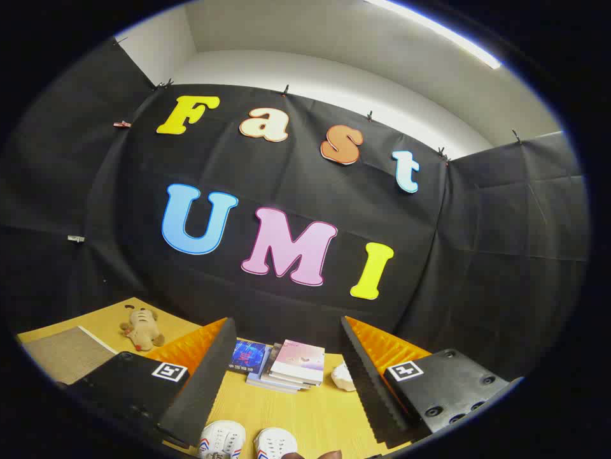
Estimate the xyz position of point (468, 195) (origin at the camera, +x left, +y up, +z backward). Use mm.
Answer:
(-970, 242, -948)

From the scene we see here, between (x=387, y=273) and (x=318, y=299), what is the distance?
363 mm

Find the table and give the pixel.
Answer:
(311, 415)

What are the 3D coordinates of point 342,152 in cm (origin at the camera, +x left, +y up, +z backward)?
(-18.8, 43.5, -96.0)

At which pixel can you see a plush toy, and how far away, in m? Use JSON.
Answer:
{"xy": [143, 327], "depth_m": 0.456}

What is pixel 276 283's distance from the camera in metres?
0.846

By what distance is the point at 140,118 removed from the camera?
80.5 cm

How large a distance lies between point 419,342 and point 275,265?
3.081 ft

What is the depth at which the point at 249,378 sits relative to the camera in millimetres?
433

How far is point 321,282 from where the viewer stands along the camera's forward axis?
876mm

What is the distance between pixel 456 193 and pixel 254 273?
1235 mm

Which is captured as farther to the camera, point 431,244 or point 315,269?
point 431,244

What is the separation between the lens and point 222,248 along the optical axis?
32.55 inches

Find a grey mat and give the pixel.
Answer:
[66, 354]

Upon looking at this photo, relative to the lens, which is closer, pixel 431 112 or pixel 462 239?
pixel 462 239

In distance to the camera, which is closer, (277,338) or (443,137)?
(277,338)

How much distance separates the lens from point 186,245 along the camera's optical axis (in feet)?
2.631

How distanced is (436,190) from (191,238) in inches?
52.31

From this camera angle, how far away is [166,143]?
2.703 feet

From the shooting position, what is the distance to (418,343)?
2.839 ft
